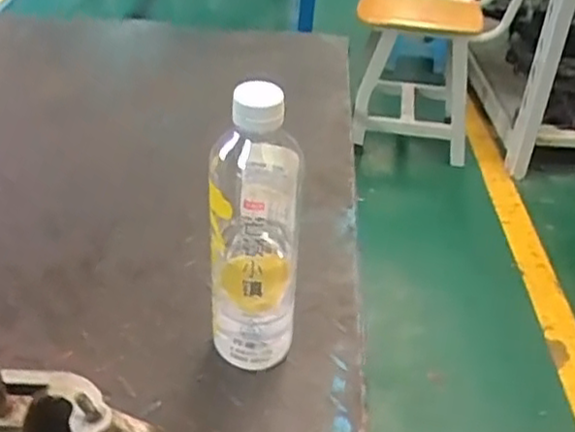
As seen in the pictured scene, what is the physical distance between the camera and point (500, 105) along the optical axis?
2375mm

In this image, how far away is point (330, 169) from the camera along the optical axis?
2.512 ft

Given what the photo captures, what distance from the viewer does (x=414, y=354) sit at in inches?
53.84

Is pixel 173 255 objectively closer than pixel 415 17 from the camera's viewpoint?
Yes

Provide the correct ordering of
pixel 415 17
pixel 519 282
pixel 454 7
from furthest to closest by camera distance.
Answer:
1. pixel 454 7
2. pixel 415 17
3. pixel 519 282

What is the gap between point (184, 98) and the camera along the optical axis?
1.03m

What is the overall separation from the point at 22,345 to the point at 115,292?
0.321 ft

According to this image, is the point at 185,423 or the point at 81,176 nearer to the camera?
the point at 185,423

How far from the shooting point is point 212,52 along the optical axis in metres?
1.05

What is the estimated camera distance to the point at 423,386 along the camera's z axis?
1320mm

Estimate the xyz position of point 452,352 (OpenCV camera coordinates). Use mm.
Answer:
(325, 270, 1390)

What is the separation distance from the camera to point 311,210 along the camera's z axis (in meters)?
0.70

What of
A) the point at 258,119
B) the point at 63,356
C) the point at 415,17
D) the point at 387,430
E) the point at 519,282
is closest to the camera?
the point at 258,119

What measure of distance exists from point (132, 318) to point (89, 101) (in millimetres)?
459

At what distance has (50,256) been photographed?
0.65m

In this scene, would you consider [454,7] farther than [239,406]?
Yes

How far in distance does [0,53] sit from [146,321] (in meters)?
0.66

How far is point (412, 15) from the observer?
218.5 centimetres

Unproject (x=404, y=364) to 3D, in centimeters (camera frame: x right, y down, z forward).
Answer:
(22.4, 28.4, 133.9)

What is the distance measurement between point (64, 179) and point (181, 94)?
327mm

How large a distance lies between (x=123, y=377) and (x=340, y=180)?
1.136 ft

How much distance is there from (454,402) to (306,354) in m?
0.86

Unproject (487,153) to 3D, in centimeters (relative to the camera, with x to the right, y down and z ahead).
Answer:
(63.4, -19.7, 224.4)
